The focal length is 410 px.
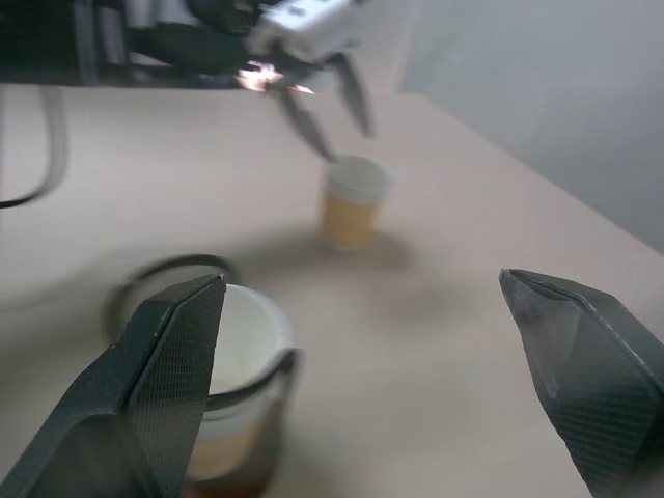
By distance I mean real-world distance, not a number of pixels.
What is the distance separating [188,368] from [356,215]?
348 mm

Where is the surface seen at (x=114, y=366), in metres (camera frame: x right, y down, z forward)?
(-0.033, 0.018, 0.063)

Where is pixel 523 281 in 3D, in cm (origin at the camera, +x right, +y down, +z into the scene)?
(4.4, 0.7, 9.1)

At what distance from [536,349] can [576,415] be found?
0.049 ft

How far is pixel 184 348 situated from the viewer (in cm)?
7.5

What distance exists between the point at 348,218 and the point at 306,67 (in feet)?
0.543

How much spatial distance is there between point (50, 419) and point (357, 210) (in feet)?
1.200

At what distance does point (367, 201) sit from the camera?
0.403m

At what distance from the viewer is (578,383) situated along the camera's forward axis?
0.238 feet

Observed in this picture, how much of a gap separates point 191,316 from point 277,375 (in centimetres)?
11.3

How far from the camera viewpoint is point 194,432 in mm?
79

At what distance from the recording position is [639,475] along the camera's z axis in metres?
0.062

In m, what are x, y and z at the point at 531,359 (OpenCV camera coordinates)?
(0.044, 0.024, 0.088)

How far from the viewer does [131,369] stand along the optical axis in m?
0.062

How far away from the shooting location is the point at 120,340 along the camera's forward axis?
6.8cm

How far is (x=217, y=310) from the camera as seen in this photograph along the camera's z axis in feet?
0.313

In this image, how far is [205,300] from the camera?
8.8 centimetres

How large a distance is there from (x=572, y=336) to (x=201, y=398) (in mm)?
73
